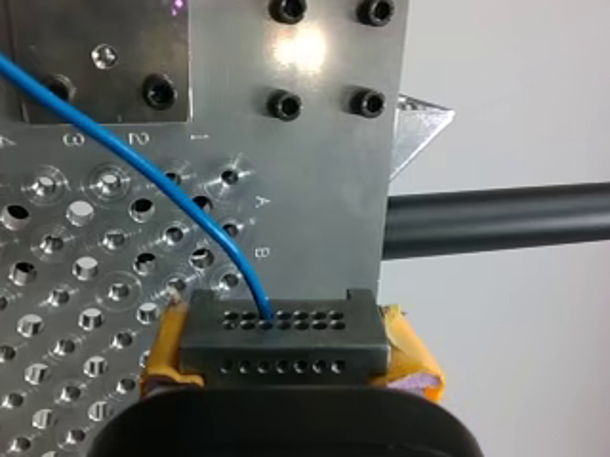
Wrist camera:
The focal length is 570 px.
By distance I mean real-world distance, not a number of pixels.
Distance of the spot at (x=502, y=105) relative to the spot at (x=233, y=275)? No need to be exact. Close to 16cm.
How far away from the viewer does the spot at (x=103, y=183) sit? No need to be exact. Somewhere near 19cm.
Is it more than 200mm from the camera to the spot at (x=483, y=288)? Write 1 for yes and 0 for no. 1
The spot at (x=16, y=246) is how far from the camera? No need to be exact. Somewhere near 18cm.
